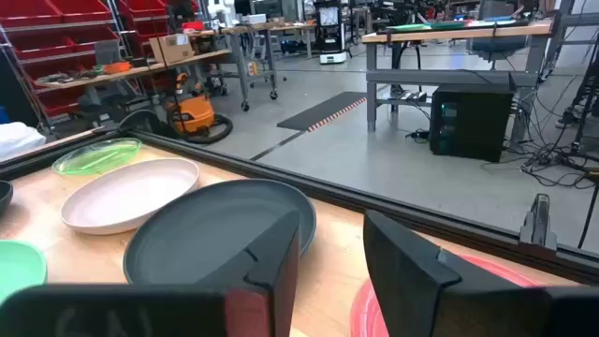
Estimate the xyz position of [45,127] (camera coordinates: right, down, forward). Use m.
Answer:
(-2.725, -0.456, 3.195)

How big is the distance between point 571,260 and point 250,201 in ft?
1.042

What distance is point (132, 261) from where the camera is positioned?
29.4 centimetres

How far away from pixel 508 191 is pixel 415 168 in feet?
1.894

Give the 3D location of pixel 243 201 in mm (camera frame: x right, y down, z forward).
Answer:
(-73, 39, 386)

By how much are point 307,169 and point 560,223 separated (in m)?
1.500

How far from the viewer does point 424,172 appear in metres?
2.094

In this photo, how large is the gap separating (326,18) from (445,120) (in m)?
3.139

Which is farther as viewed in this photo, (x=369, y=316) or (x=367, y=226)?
(x=369, y=316)

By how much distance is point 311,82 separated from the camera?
4.691 m

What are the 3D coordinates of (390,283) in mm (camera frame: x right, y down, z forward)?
(24, 30, 81)

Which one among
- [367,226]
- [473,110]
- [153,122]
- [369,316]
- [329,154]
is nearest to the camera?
[367,226]

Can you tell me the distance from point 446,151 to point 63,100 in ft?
13.005

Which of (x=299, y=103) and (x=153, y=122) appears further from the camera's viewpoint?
(x=299, y=103)

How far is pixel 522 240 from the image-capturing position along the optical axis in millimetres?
266

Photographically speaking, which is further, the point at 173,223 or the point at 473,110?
the point at 473,110

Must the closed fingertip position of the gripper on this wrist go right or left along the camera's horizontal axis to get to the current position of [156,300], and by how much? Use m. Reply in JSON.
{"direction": "left", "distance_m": 0.027}

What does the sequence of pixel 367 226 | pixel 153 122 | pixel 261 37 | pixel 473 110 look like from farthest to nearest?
pixel 261 37 > pixel 473 110 > pixel 153 122 > pixel 367 226

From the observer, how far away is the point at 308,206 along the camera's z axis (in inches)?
13.26

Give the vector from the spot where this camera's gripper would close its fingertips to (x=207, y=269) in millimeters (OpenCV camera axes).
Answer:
(-103, 78, 188)

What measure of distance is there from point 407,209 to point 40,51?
4.432 meters

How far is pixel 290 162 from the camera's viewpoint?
2416 mm

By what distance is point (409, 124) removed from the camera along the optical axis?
287.4cm

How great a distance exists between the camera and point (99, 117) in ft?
8.508

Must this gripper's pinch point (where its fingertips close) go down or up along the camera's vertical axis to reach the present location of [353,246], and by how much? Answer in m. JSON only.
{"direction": "down", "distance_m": 0.059}

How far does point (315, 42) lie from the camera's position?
4920 millimetres

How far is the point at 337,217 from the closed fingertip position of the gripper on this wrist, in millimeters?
249
